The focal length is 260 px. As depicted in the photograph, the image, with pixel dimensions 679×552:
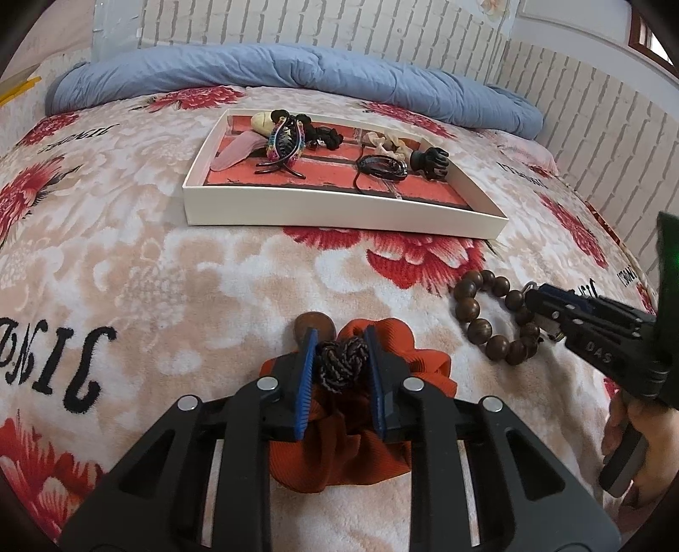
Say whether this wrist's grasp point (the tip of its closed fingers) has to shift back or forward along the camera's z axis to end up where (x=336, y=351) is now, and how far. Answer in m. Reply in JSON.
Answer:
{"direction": "back", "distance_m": 0.028}

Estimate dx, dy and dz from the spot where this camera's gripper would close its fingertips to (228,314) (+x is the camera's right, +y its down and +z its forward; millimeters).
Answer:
(-65, -9, 14)

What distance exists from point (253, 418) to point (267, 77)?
2.672ft

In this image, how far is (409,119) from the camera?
618 mm

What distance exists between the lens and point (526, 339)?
167 mm

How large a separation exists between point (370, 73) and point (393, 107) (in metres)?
0.14

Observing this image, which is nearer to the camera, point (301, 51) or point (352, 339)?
point (352, 339)

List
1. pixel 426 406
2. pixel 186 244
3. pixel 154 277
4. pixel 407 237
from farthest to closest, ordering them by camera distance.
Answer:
pixel 407 237, pixel 186 244, pixel 154 277, pixel 426 406

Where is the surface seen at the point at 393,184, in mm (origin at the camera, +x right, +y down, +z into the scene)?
(66, -104, 302)

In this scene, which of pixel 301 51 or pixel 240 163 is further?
pixel 301 51

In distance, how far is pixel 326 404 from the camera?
0.10m

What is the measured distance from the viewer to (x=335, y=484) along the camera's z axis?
0.09 m

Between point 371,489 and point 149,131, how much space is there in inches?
19.57

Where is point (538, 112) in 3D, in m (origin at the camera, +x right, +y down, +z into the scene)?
(0.903, -0.714, 0.761)

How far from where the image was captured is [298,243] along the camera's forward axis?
197 millimetres

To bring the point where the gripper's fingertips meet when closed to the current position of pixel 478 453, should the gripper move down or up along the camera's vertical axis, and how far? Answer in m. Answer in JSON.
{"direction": "down", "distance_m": 0.017}

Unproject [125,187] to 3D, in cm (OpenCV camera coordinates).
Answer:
(-21.8, -8.4, 19.1)

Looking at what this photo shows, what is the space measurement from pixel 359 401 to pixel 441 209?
186 millimetres

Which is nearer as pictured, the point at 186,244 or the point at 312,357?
the point at 312,357

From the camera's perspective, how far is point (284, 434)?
6.2 centimetres

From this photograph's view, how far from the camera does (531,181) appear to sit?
602 millimetres

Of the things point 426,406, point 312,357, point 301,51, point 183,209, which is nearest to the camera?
point 426,406

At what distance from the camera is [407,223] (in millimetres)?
227

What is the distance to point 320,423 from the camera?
90 millimetres

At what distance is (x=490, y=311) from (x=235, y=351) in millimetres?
198

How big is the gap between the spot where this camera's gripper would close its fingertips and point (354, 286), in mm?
57

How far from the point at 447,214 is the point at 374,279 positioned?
4.11 inches
